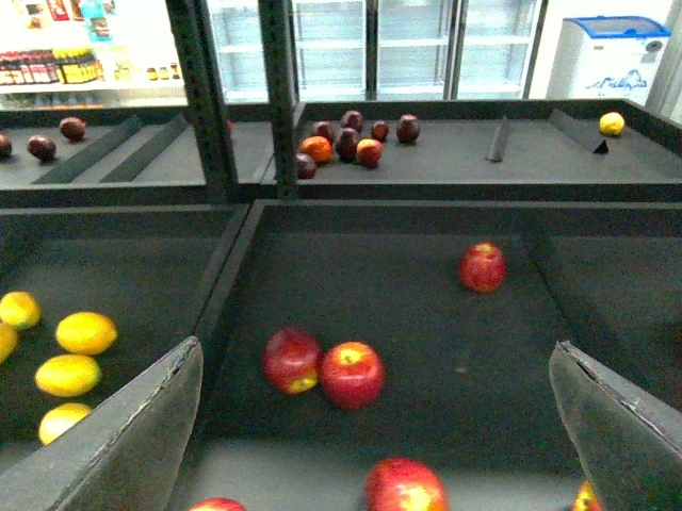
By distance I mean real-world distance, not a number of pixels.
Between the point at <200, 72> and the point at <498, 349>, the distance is 73.4 centimeters.
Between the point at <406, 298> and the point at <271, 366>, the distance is 29.5 centimeters.
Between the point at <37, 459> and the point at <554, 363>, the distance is 10.4 centimeters.
